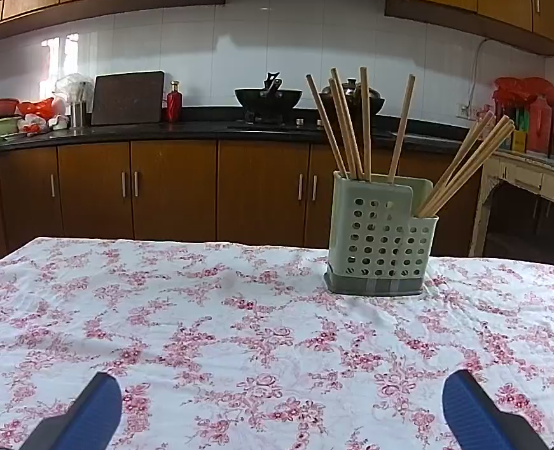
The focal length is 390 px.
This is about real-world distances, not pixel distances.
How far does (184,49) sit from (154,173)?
863 millimetres

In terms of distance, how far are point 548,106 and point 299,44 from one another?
55.50 inches

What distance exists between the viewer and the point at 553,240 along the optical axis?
57.38 inches

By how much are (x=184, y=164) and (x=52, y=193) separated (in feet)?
2.202

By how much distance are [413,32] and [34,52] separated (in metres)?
2.309

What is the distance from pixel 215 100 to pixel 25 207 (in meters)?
1.151

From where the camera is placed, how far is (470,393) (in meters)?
0.092

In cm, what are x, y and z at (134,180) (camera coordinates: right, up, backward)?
(-61.8, 20.5, -162.0)

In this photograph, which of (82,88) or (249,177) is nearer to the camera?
(249,177)

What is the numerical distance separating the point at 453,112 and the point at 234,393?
2.246 metres

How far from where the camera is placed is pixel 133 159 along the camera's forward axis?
1.596m

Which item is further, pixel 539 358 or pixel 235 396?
pixel 539 358

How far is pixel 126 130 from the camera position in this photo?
169.5 centimetres

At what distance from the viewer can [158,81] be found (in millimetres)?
2003

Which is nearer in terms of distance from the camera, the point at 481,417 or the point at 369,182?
the point at 481,417

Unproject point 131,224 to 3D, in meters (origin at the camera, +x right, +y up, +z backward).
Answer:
(-0.654, 0.014, -1.676)

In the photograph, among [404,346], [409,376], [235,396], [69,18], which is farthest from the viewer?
[69,18]

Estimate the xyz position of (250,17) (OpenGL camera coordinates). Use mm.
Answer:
(-147, 1166, -1963)

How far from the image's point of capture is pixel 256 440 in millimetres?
244

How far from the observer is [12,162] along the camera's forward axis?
5.173 ft

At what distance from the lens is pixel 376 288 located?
478 millimetres

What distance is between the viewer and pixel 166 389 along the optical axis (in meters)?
0.289

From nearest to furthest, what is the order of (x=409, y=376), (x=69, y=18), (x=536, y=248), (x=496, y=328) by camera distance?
(x=409, y=376), (x=496, y=328), (x=536, y=248), (x=69, y=18)
